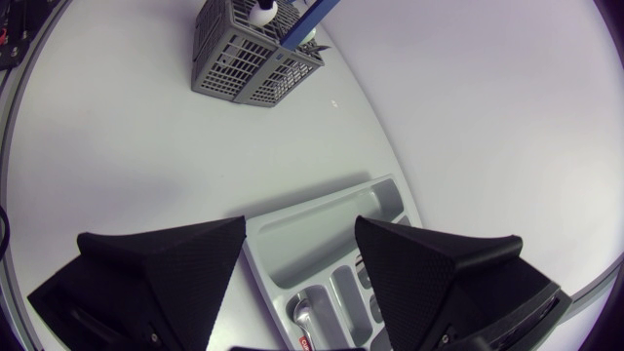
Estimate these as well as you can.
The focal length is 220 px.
What's the distance from my viewpoint to the surface at (245, 56) in metres? 0.231 m
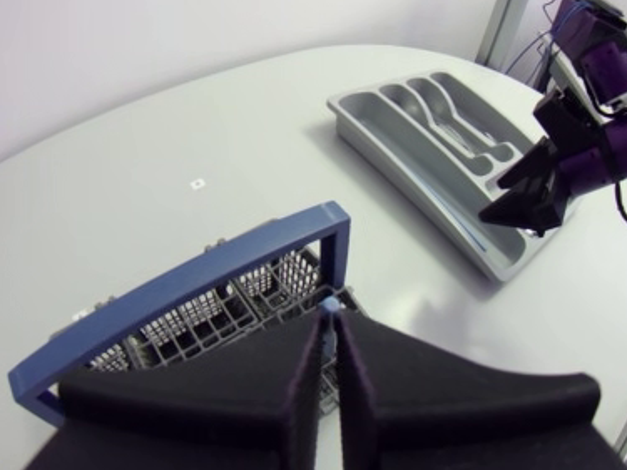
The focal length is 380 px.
What's the distance from my viewpoint to the surface at (557, 342) in metres? 0.388 m
